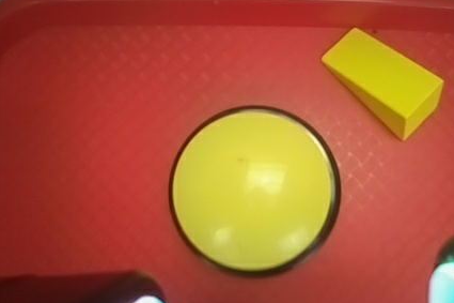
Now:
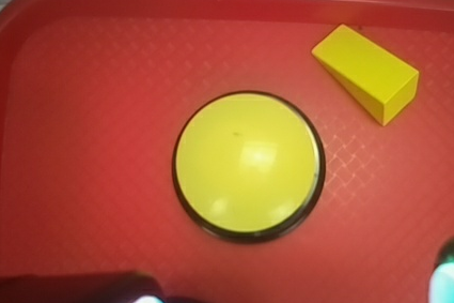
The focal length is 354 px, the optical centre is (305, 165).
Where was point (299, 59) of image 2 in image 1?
[308, 67]
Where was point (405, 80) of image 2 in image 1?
[428, 92]
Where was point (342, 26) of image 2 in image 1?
[354, 29]
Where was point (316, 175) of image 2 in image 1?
[331, 200]
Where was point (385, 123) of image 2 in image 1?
[405, 138]
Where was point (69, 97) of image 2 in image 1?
[53, 117]
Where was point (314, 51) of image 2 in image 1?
[324, 59]
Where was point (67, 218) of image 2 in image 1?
[55, 252]
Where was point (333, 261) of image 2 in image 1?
[351, 293]
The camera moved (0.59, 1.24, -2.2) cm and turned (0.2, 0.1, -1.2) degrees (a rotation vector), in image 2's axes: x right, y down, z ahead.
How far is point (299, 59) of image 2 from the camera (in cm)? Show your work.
Same point in image 1: (308, 67)
Lens distortion: small
With the camera's turn undone = (308, 67) rotated by (-0.2, -0.1, 1.2) degrees = (309, 68)
Parallax in x = 309 − 299 = 10 px
Pixels from centre = 309 − 305 = 4 px
Depth = (focal length × move right − pixels from centre × move ahead) / parallax = (354 × 0.59 − 4 × (-2.2)) / 10 = (208.86 − (-8.8)) / 10 = 217.66 / 10 = 21.8 cm
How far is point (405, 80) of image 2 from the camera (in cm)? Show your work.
Same point in image 1: (428, 92)
Lens distortion: small
With the camera's turn undone = (428, 92) rotated by (-0.2, -0.1, 1.2) degrees = (429, 96)
Parallax in x = 429 − 405 = 24 px
Pixels from centre = 429 − 305 = 124 px
Depth = (focal length × move right − pixels from centre × move ahead) / parallax = (354 × 0.59 − 124 × (-2.2)) / 24 = (208.86 − (-272.8)) / 24 = 481.66 / 24 = 20.1 cm
